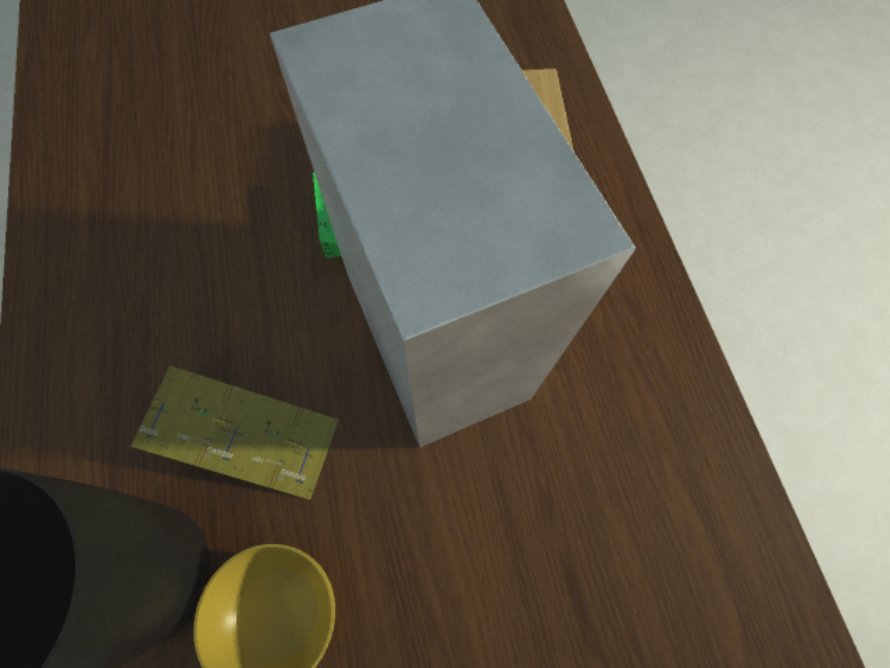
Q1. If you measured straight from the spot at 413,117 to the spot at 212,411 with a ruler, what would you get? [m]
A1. 0.30

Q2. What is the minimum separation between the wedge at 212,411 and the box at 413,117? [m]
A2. 0.05

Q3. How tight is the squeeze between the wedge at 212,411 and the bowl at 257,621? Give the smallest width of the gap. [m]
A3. 0.04

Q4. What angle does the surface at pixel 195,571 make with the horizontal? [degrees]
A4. 86

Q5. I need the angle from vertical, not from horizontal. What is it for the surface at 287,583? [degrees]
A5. 90

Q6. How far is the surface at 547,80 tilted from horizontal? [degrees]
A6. 0

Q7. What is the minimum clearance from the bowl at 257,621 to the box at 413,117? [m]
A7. 0.11

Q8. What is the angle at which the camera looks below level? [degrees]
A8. 69

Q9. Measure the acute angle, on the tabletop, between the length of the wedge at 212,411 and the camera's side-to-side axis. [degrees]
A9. 15

